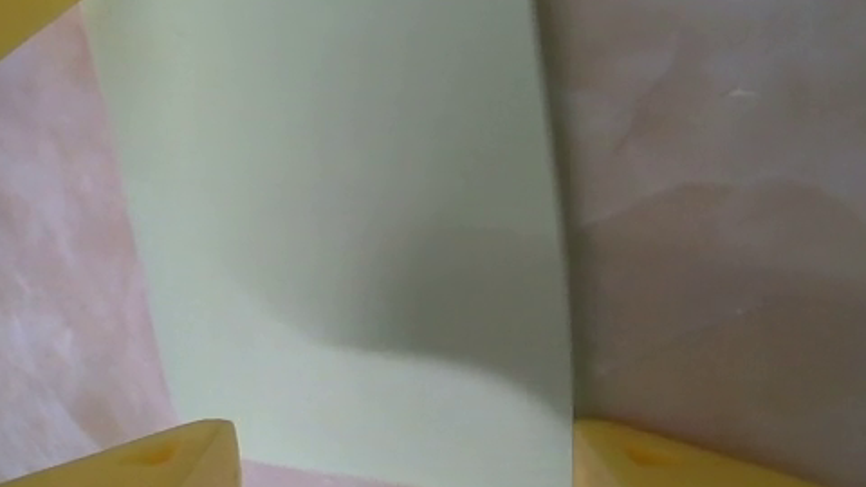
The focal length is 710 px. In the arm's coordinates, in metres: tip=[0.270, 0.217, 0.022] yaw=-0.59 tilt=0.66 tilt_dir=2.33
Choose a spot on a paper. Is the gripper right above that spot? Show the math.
Paper: at (311, 17)
Going straight down, the gripper lands at: (458, 403)
Error right in the image ≈ -0.025 m
Error up in the image ≈ 0.055 m
Image right, in the arm's axes = (cos(yaw), sin(yaw)) = (cos(-0.59), sin(-0.59)) = (0.831, -0.556)
Image up, in the arm's axes = (-sin(yaw), cos(yaw)) = (0.556, 0.831)
Move = error right * image right + error up * image up = -0.025 * (0.831, -0.556) + 0.055 * (0.556, 0.831) = (0.010, 0.060) m
Goal = tip + move = (0.270, 0.217) + (0.010, 0.060) = (0.280, 0.277) m
Distance to move = sqrt(0.010^2 + 0.060^2) = 0.061 m
Lined up (within 0.02 m)? 0.061 >= 0.02, so no
